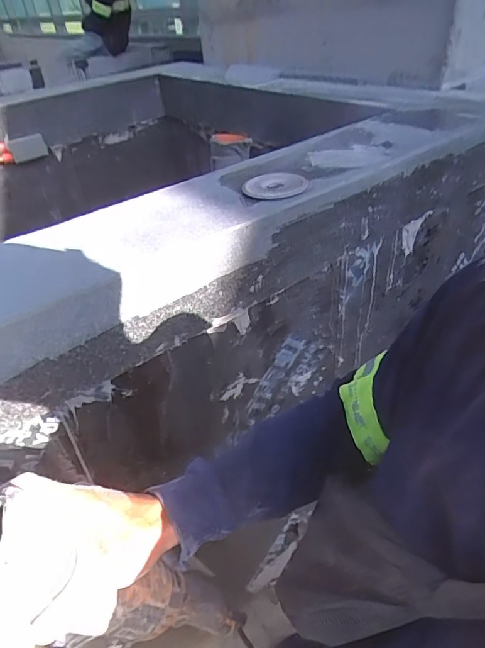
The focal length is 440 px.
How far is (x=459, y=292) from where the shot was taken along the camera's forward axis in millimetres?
281

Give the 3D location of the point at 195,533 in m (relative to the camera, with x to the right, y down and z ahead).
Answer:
(-0.038, 0.167, 0.353)

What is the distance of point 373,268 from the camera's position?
0.873 meters

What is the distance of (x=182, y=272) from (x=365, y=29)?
3.106 feet

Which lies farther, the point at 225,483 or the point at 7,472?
the point at 7,472

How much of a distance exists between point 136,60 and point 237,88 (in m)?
1.476

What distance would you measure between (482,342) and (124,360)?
445mm

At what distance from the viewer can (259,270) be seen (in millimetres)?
656

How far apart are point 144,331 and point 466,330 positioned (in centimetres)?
41.2

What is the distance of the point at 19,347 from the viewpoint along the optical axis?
1.593 ft

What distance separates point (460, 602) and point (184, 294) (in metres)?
0.456

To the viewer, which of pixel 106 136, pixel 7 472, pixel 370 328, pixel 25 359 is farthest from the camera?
pixel 106 136

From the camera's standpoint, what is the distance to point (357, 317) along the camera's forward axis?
925 millimetres

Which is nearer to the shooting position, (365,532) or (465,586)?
(465,586)

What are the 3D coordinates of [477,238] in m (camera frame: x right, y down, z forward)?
(0.574, -0.209, 1.084)

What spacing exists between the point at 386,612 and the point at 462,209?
0.923 m

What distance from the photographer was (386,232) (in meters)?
0.828

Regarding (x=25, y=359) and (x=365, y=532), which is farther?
(x=25, y=359)

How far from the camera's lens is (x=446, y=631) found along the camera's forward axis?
8.70 inches

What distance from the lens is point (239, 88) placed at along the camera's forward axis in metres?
1.277

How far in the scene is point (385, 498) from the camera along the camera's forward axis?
0.286 m

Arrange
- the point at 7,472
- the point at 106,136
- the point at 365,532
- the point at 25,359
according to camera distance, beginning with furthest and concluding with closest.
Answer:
the point at 106,136 > the point at 7,472 > the point at 25,359 > the point at 365,532

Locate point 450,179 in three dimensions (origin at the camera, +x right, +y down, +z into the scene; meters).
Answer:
(0.397, -0.275, 0.848)
